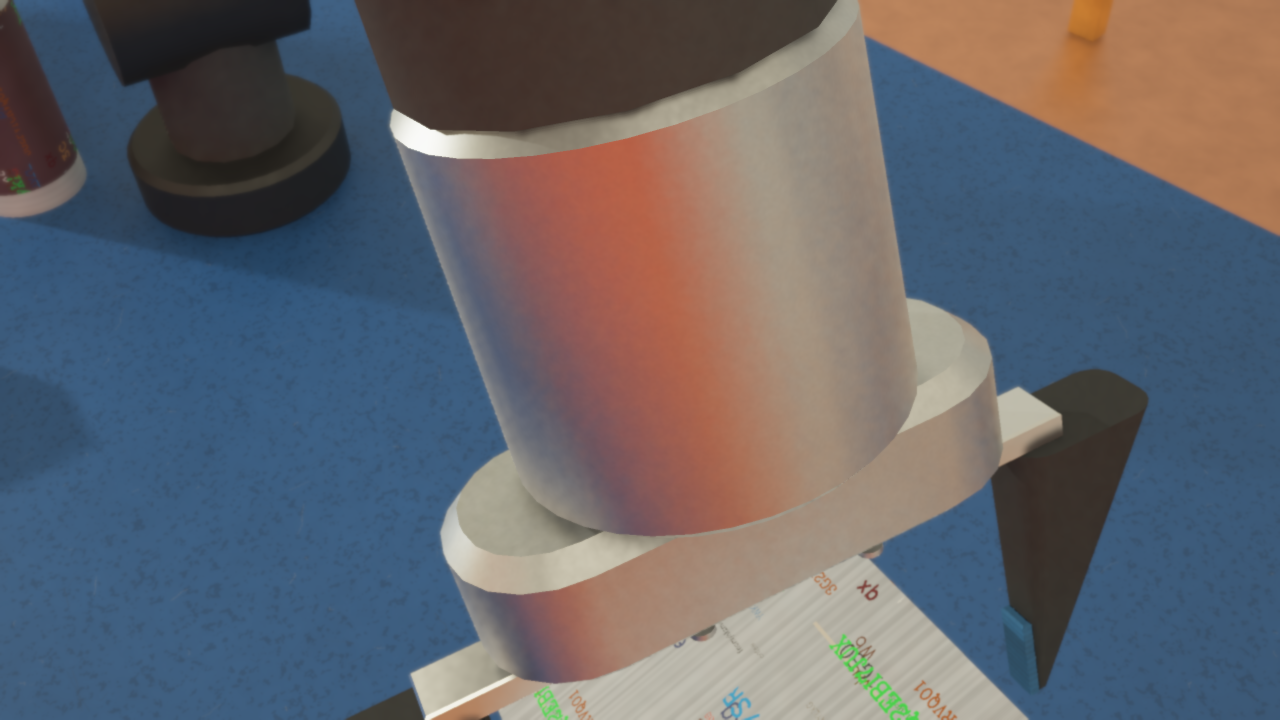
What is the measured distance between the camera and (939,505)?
0.223 meters

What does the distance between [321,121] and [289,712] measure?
13.62 inches

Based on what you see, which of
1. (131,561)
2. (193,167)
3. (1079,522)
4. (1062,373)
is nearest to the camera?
(1079,522)

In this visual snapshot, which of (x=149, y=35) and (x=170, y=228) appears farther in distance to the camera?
(x=170, y=228)

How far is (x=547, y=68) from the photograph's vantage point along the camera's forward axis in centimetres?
15.7

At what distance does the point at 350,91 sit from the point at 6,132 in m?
0.198

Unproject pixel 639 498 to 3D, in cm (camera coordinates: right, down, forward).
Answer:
(0.0, 2.1, 19.0)

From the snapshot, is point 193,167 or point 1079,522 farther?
point 193,167

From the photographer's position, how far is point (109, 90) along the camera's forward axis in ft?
2.602

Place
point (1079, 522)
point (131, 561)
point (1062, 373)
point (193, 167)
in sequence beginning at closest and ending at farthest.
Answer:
point (1079, 522)
point (131, 561)
point (1062, 373)
point (193, 167)

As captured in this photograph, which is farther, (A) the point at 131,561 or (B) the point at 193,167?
(B) the point at 193,167

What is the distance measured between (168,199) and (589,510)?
542 mm

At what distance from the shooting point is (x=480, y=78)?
0.160 m

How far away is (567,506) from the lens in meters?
0.200

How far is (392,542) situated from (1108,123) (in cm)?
183.3

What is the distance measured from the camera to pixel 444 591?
517mm

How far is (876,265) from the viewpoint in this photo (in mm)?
187

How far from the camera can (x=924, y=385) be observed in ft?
0.706

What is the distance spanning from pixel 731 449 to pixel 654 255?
3.3 centimetres

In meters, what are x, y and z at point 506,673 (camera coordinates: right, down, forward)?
(-0.023, 0.055, 0.222)

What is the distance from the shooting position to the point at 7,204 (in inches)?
27.51

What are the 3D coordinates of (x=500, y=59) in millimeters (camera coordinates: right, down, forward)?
(-17, -37, 157)

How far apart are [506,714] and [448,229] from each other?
0.174 metres
